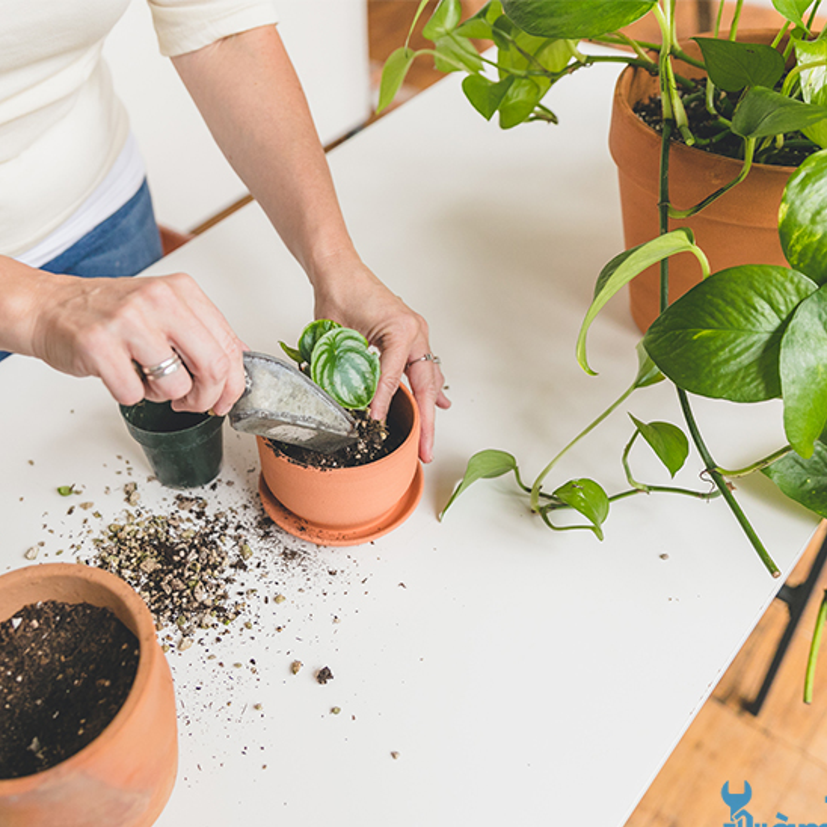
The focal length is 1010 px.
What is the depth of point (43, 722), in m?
0.588
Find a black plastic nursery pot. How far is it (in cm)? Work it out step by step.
Pixel: (177, 442)
Edges: (122, 406), (219, 473)
Span in the image = sqrt((219 - 122)^2 + (473 - 406)^2) = 118 px
Actual span ≈ 8.9 cm
Distance from the camera = focal length * actual span / span in the image = 1010 * 8.9 / 118 = 76.2 cm
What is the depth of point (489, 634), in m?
0.696
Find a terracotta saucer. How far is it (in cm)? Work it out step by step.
Pixel: (344, 533)
Edges: (273, 521), (417, 507)
Span in the image = sqrt((417 - 273)^2 + (521 - 507)^2) = 145 px
Actual span ≈ 10.6 cm
Distance from the camera = focal length * actual span / span in the image = 1010 * 10.6 / 145 = 73.8 cm
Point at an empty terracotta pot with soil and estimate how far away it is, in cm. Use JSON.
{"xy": [85, 777], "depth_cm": 53.3}
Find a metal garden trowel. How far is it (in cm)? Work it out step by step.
Pixel: (290, 408)
Edges: (245, 382), (355, 441)
Span in the image = sqrt((355 - 245)^2 + (441 - 382)^2) = 125 px
Actual span ≈ 8.5 cm
Distance from the camera = focal length * actual span / span in the image = 1010 * 8.5 / 125 = 68.7 cm
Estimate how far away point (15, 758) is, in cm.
57.3
